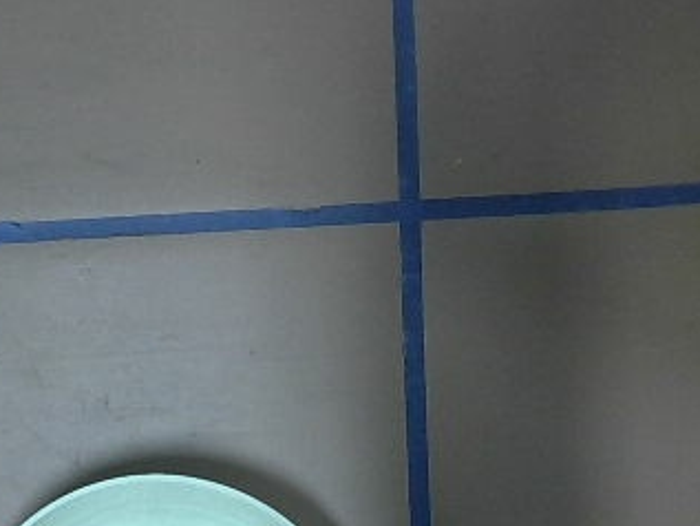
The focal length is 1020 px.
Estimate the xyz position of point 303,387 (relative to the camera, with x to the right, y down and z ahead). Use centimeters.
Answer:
(-2.3, 6.1, 50.1)

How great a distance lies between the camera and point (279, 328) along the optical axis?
0.498 meters

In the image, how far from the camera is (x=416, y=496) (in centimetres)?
50.7

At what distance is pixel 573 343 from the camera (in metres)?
0.508

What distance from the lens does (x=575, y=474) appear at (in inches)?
20.13

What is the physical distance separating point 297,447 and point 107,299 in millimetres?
119

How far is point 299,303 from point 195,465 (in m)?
0.096

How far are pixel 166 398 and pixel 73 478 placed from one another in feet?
0.205

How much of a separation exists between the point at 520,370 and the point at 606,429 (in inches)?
2.00

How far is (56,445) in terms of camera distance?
495 mm

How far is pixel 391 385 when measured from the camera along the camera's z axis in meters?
0.503

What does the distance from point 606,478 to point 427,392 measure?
96 mm

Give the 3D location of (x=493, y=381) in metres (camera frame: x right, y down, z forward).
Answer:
(0.069, 0.057, 0.506)

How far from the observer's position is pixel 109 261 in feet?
1.611

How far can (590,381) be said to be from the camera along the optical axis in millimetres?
509

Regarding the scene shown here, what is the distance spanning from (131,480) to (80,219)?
12.8 centimetres

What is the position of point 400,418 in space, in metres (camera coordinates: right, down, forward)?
(0.025, 0.076, 0.505)

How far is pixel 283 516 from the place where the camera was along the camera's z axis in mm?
504
